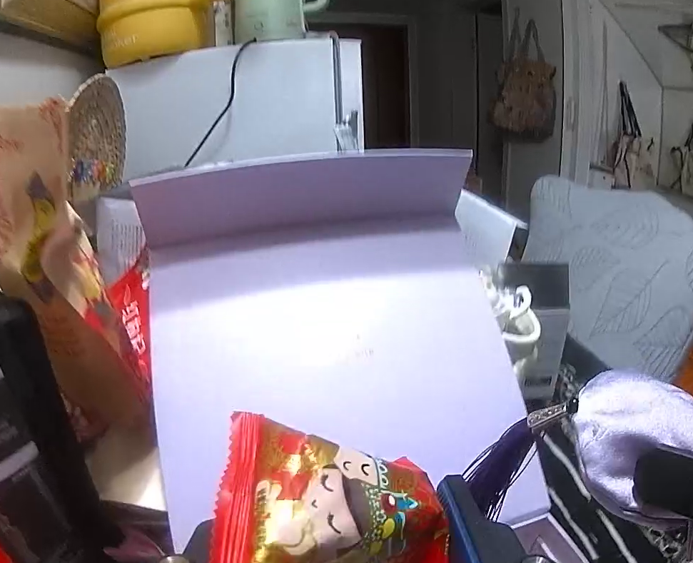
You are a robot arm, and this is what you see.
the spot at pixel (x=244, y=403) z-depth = 234 mm.
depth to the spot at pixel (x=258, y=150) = 835 mm.
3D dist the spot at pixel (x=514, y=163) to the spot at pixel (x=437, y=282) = 2246 mm.
